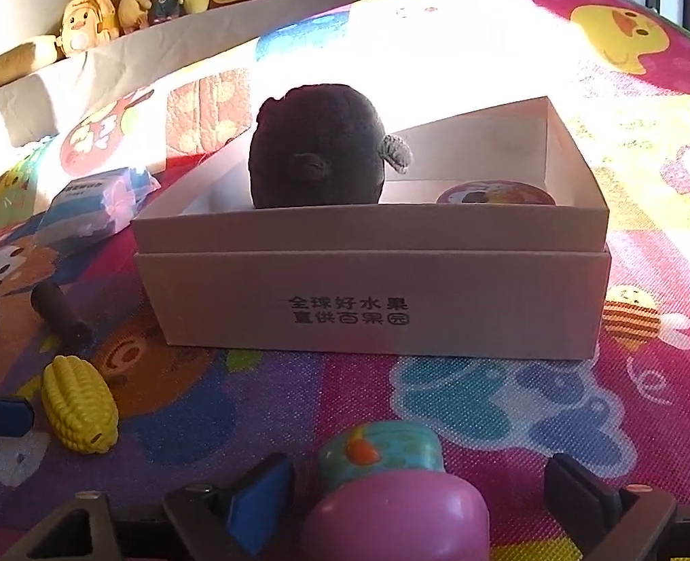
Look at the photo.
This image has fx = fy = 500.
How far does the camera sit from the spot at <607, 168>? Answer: I'd say 34.8 centimetres.
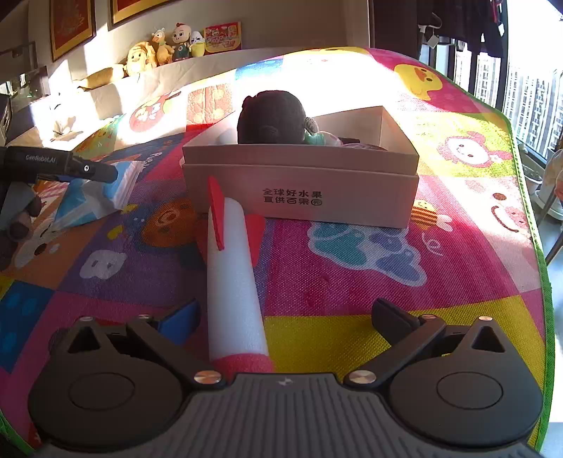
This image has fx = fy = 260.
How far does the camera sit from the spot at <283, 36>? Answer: I'd say 124.9 centimetres.
